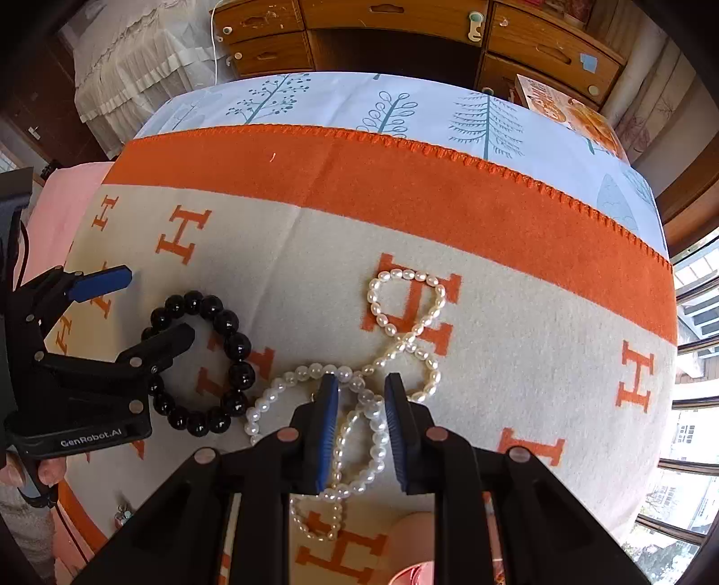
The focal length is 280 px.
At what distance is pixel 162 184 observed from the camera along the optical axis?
18.7cm

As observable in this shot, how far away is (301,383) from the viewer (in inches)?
5.34

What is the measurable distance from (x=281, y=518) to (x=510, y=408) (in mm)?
122

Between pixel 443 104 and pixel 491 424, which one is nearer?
pixel 491 424

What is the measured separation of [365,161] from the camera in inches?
6.52

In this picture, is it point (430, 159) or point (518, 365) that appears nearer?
point (518, 365)

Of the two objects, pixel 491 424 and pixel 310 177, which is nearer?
pixel 491 424

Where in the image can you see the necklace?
(410, 338)

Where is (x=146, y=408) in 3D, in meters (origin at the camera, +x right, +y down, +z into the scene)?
(-0.094, 0.043, 0.088)

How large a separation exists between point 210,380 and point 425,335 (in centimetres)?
12.4

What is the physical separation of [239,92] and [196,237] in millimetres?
203

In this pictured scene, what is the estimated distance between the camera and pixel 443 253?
14.5 cm

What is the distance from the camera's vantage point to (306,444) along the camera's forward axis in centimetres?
7.6

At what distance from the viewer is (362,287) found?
145mm

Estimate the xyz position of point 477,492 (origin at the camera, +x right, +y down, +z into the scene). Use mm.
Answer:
(28, 44, 51)

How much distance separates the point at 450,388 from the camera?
128mm

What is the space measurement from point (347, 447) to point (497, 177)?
0.190 meters

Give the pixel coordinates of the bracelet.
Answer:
(205, 360)

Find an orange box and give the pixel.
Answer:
(571, 110)

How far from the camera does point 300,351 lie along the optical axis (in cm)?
14.0
